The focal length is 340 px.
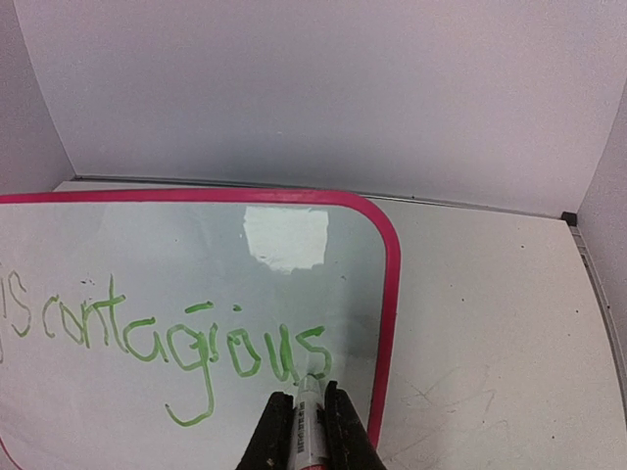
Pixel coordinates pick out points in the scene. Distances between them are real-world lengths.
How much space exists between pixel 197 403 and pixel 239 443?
0.029 m

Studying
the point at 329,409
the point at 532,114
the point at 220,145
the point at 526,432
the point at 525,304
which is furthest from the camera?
the point at 220,145

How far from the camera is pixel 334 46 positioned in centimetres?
42.8

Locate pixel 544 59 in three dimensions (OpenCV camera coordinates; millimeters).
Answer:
(331, -248, 345)

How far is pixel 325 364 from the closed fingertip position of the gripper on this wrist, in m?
0.039

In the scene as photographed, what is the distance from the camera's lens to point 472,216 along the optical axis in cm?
47.9

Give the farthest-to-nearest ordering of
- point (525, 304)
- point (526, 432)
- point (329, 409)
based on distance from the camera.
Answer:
1. point (525, 304)
2. point (526, 432)
3. point (329, 409)

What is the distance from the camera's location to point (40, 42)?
510mm

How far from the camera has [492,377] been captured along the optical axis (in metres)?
0.296

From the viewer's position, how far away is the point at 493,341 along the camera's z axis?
326 millimetres

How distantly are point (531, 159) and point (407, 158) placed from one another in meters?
0.210

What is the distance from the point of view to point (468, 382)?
297 mm

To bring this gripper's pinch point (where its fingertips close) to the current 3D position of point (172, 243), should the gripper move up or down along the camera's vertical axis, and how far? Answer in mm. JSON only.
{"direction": "up", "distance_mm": 49}

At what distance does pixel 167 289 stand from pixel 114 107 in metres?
0.640

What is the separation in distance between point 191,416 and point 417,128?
47.9 cm

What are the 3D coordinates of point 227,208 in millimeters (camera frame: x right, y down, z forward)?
(-32, -12, 134)

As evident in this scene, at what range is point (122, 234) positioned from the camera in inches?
5.66

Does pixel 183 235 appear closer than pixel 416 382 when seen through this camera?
Yes

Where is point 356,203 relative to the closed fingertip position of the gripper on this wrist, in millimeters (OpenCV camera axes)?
(16, -64, 31)

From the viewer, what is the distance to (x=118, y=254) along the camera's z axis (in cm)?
14.5

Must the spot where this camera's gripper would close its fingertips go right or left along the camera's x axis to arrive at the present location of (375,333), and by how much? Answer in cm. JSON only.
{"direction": "right", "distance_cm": 2.5}

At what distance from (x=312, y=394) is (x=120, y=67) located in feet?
2.208

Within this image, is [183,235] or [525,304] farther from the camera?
[525,304]

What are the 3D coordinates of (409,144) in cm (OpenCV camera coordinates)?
(16.2, -14.7, 50.4)

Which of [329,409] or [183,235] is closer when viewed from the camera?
[329,409]

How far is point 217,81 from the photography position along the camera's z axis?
0.511 metres

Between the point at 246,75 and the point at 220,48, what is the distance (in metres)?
0.063
